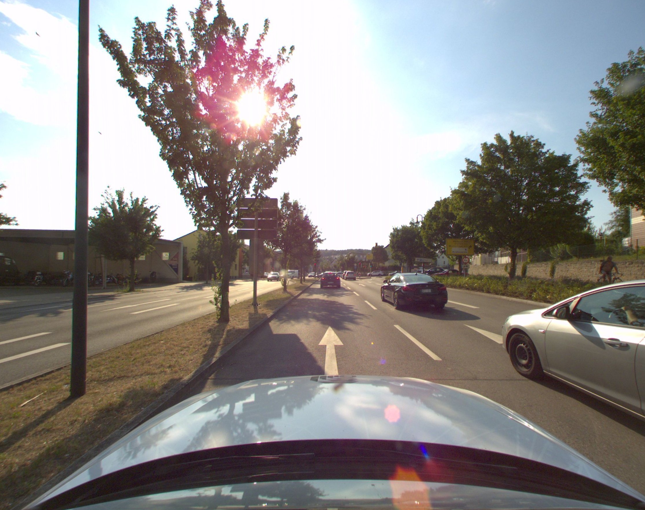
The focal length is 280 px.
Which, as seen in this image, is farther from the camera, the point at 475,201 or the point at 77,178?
the point at 475,201

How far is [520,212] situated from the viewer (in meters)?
16.5

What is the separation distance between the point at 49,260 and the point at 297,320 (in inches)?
1858

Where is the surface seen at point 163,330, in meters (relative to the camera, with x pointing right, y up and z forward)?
(-3.78, -1.80, 6.73)

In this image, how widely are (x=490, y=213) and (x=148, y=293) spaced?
25.0 m

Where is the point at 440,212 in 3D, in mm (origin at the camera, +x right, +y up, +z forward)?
(10657, 3791, 25460)

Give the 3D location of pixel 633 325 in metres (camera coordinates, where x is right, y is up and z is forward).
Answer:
(2.75, -0.62, 2.39)

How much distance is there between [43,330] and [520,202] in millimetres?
19807

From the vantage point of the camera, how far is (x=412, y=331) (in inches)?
266

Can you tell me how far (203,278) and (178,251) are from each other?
27.8 ft

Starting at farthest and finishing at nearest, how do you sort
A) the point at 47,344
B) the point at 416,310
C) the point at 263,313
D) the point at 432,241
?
the point at 432,241, the point at 416,310, the point at 263,313, the point at 47,344

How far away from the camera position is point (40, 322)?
8976 millimetres

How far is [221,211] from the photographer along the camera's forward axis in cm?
745

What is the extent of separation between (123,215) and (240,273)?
4628 cm

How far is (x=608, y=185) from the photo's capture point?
350 inches

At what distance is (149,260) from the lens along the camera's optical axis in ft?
122

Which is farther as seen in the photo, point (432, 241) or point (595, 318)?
point (432, 241)

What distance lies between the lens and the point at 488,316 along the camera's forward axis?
849 centimetres

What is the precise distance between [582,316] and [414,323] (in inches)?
193

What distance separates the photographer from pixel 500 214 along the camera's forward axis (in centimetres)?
1469

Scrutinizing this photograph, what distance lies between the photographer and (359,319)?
8.41 m

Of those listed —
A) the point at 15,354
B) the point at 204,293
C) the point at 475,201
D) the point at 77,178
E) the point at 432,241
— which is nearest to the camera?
the point at 77,178

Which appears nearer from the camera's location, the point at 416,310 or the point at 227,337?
the point at 227,337
